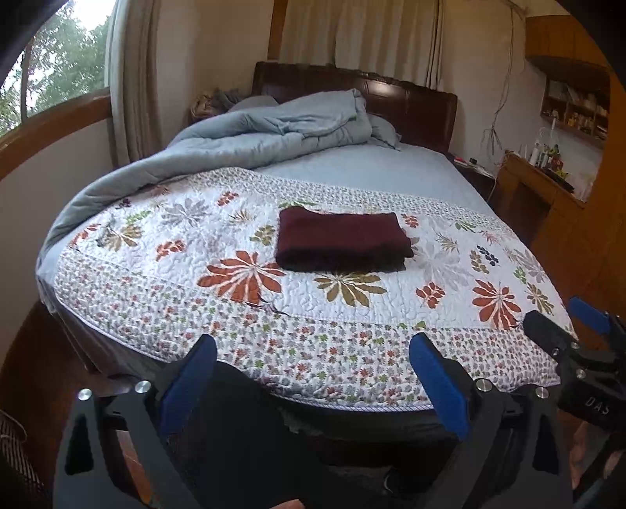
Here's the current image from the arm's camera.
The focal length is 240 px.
### the depth at the spot at pixel (337, 197)?
792 millimetres

### Which is nearer to us in this shot, the dark maroon folded pants located at (340, 240) or the white floral quilted bedspread located at (351, 308)?
The white floral quilted bedspread

### Identify the one closer to the camera: the spot at pixel (498, 259) or the spot at pixel (184, 153).
The spot at pixel (498, 259)

